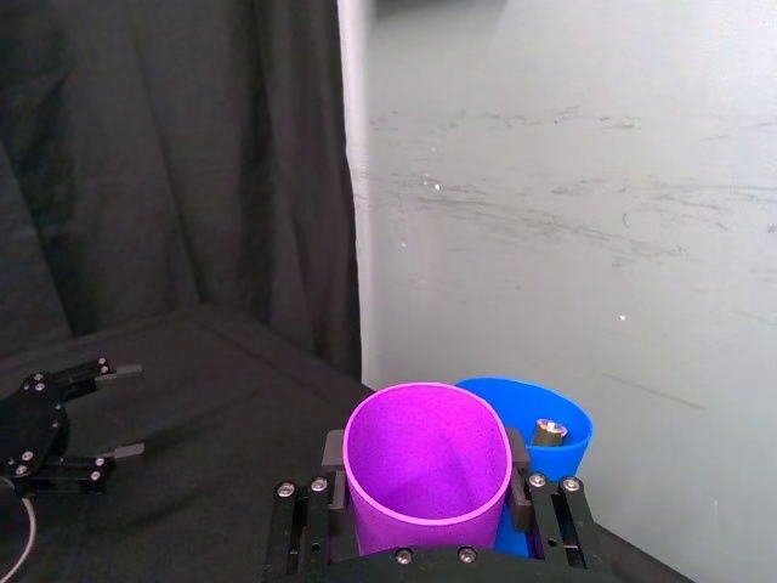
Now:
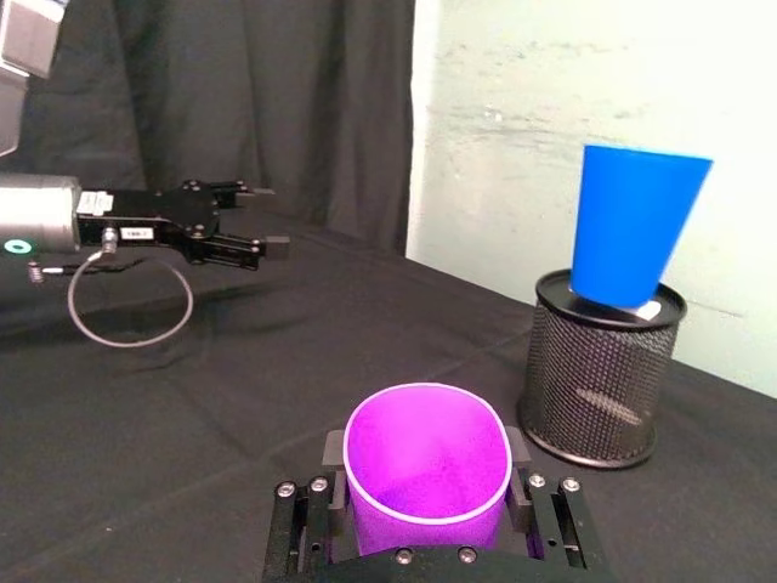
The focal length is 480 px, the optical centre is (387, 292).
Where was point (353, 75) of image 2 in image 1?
[282, 151]
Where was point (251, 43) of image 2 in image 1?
[164, 134]
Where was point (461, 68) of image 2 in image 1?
[396, 135]
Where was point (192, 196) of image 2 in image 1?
[30, 400]
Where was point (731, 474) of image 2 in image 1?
out of view
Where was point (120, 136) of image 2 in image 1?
[23, 253]
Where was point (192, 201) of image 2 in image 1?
[28, 409]
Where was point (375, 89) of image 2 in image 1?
[308, 161]
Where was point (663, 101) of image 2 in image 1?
[599, 179]
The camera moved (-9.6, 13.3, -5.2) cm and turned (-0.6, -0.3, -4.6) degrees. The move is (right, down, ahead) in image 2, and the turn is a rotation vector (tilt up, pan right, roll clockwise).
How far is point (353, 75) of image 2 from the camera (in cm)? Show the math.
Same point in image 1: (282, 151)
Lens distortion: small
Without the rotation = (282, 151) rotated by (0.6, 0.3, 4.6) degrees = (296, 138)
Shift in y = 138 - 75 = 63 px
Pixels from centre = 138 - 292 = -154 px
Depth = (focal length × move down - pixels from centre × move ahead) / shift = (480 × 13.3 - (-154) × (-5.2)) / 63 = (6384 - 800.8) / 63 = 5583.2 / 63 = 88.6 cm
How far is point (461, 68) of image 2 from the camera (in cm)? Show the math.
Same point in image 1: (396, 135)
Lens distortion: small
Without the rotation = (396, 135) rotated by (0.6, 0.3, 4.6) degrees = (411, 131)
Shift in y = 131 - 68 = 63 px
Pixels from centre = 131 - 292 = -161 px
Depth = (focal length × move down - pixels from centre × move ahead) / shift = (480 × 13.3 - (-161) × (-5.2)) / 63 = (6384 - 837.2) / 63 = 5546.8 / 63 = 88.0 cm
